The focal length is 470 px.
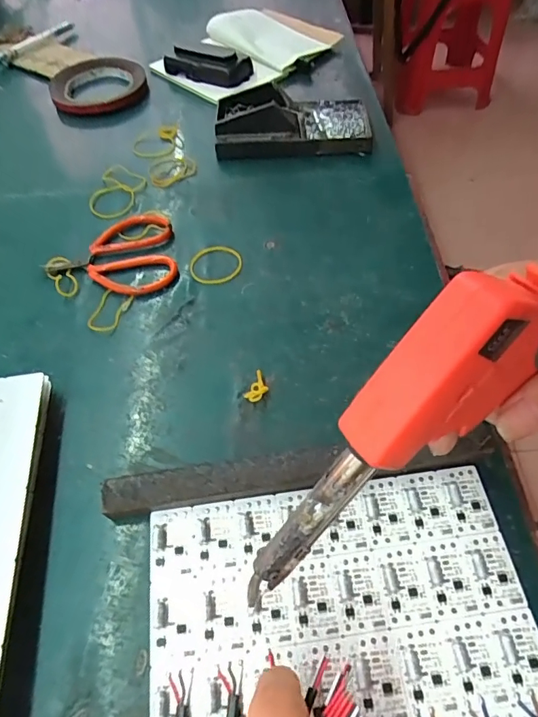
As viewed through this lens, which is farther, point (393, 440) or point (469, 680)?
point (469, 680)

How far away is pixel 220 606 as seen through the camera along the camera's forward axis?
0.257 meters

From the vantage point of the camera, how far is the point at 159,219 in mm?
428

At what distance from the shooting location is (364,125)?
1.626ft

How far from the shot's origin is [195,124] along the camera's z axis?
1.742ft

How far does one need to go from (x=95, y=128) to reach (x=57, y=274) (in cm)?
25.2

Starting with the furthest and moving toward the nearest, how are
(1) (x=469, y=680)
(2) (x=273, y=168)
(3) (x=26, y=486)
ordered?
(2) (x=273, y=168) > (3) (x=26, y=486) > (1) (x=469, y=680)

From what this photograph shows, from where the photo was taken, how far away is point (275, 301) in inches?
14.94

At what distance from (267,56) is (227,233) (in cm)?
32.7

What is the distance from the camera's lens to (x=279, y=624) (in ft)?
0.828

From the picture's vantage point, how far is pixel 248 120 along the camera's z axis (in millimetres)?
472

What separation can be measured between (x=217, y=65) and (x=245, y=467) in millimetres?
513

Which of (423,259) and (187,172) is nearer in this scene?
(423,259)

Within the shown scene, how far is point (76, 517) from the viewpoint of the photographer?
0.957 ft

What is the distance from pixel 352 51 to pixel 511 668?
0.677 metres

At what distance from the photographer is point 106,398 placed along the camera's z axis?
1.113 feet

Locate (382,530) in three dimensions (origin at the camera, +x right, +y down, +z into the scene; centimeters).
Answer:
(6.7, 10.2, 27.6)

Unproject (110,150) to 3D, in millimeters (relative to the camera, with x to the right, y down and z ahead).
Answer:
(-188, -247, 554)

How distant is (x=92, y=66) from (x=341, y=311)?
0.501 m

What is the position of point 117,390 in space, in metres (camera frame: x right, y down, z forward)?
(-0.111, 0.024, 0.342)

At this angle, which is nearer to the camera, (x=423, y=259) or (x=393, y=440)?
(x=393, y=440)

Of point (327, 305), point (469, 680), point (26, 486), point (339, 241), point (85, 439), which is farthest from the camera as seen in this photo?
point (339, 241)

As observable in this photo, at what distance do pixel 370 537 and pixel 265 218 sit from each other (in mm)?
284
